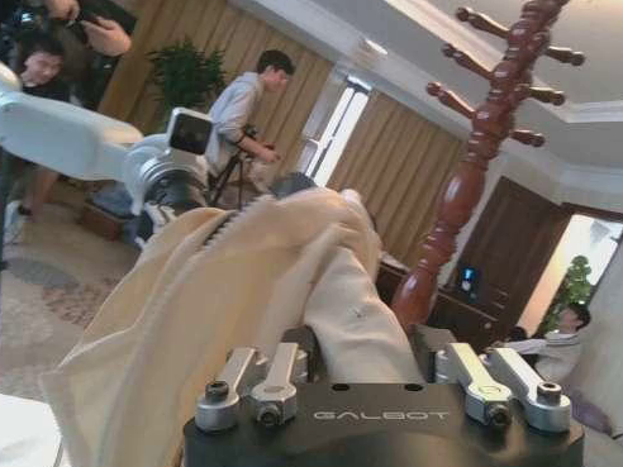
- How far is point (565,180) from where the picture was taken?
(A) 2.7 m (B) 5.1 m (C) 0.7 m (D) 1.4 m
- (B)
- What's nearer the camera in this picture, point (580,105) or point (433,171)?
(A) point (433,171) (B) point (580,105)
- (B)
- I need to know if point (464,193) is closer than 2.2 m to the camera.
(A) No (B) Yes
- (B)
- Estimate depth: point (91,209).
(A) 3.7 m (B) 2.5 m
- (A)
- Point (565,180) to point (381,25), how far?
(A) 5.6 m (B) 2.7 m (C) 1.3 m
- (B)
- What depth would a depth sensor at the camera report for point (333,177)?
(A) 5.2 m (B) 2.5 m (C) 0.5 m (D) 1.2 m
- (A)
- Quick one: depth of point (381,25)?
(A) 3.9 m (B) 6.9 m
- (A)
